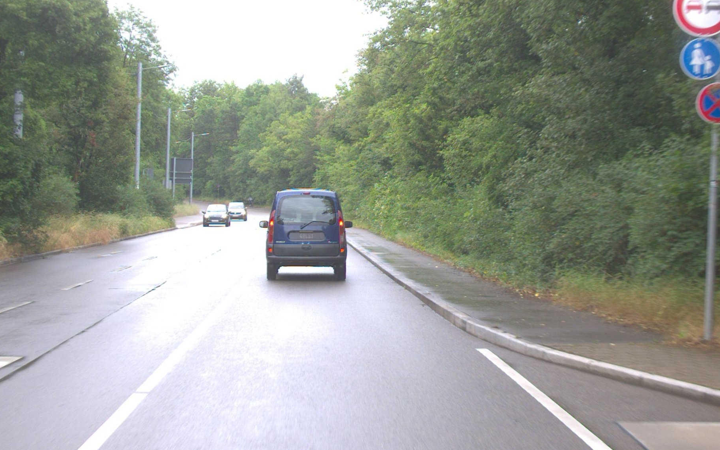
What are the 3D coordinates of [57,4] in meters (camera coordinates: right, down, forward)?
(-7.53, -5.45, 33.71)

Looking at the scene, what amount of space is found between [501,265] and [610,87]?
877 centimetres

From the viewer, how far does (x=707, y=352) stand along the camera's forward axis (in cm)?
1325

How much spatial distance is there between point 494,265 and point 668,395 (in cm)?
1746

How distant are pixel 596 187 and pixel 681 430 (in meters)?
12.0

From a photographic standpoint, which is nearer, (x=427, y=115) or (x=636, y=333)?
(x=636, y=333)

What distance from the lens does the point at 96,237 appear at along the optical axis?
4539 cm

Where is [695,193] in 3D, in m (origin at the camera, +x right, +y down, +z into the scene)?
(4.02, -0.37, 16.28)

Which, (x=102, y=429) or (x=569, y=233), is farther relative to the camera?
(x=569, y=233)

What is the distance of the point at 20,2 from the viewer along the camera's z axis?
1310 inches

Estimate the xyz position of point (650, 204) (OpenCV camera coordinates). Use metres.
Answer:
(4.00, -0.28, 18.71)

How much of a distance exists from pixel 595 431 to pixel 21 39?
1060 inches

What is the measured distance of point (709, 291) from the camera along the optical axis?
14.8 metres

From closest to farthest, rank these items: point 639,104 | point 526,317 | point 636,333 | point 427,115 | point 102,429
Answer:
point 102,429 < point 636,333 < point 526,317 < point 639,104 < point 427,115

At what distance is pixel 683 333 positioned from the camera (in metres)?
14.2

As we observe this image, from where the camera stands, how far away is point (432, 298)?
21.4m

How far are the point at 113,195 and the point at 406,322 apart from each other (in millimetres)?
39286

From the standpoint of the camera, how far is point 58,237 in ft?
126

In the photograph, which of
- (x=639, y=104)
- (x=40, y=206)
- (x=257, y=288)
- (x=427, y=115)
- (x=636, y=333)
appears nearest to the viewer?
(x=636, y=333)

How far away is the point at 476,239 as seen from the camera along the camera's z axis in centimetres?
3350

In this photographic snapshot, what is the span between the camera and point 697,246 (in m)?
16.5

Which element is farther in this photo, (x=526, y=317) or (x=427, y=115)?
(x=427, y=115)

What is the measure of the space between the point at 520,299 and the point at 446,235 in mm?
21342
